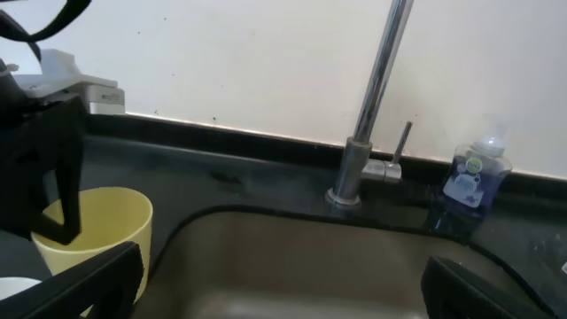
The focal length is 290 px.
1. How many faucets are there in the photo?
There is one faucet.
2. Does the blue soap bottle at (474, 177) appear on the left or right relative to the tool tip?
right
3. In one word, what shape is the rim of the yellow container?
Round
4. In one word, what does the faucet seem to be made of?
Metal
